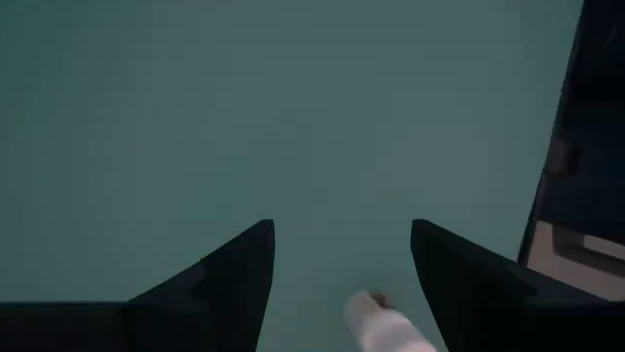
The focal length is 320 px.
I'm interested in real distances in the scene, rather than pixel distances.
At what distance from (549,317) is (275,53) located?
19.4 centimetres

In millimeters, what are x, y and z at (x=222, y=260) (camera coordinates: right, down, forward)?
(-21, 20, 75)

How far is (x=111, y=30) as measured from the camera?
182 mm

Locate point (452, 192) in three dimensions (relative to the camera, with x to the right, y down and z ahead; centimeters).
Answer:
(10.7, 1.3, 24.5)

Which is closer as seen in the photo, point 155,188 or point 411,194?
point 155,188

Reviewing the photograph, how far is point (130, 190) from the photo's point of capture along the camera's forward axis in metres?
0.191

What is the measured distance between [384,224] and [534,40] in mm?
184

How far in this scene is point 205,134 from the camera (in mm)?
199

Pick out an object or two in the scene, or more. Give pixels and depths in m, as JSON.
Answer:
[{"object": "bottle", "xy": [387, 331], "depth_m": 0.193}]

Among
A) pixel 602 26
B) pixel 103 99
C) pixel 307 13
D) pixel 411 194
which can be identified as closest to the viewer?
pixel 103 99

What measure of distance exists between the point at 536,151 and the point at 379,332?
19.2 cm

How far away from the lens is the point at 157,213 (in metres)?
0.196

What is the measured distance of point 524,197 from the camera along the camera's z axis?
0.857 feet

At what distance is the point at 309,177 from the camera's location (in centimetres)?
21.7

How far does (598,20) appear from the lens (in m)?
0.254

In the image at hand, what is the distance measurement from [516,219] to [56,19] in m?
0.341

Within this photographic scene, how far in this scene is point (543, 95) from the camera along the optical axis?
0.253m

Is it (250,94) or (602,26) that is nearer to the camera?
(250,94)
